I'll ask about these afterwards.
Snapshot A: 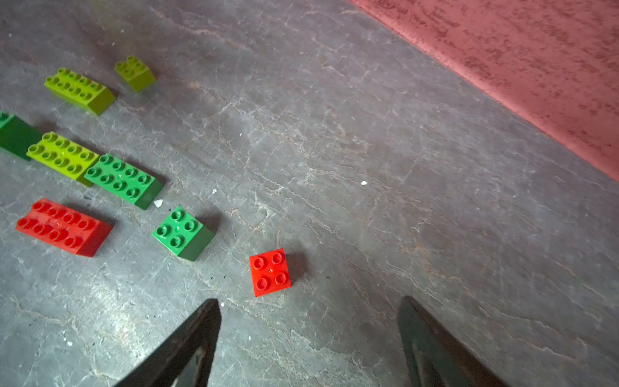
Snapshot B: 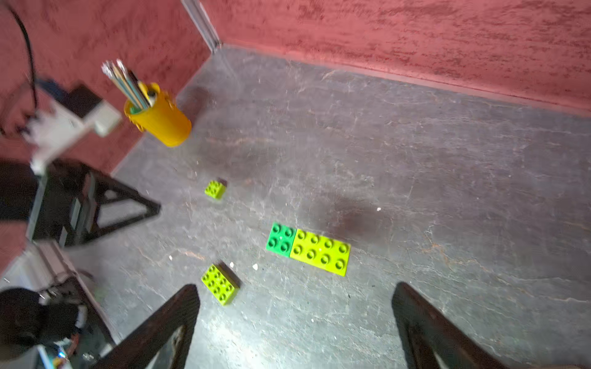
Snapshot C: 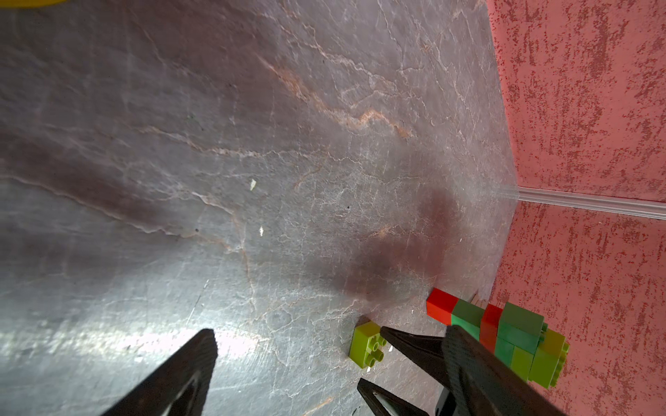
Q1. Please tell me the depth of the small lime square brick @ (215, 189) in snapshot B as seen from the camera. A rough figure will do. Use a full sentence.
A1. The small lime square brick @ (215, 189) in snapshot B lies at roughly 45 cm from the camera.

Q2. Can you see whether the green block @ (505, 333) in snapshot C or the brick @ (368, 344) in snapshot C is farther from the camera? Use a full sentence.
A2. Seen from the camera, of the green block @ (505, 333) in snapshot C and the brick @ (368, 344) in snapshot C the further one is the green block.

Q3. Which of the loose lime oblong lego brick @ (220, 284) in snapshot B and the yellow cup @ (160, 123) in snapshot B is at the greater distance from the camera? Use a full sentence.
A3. For the loose lime oblong lego brick @ (220, 284) in snapshot B versus the yellow cup @ (160, 123) in snapshot B, the deeper object is the yellow cup.

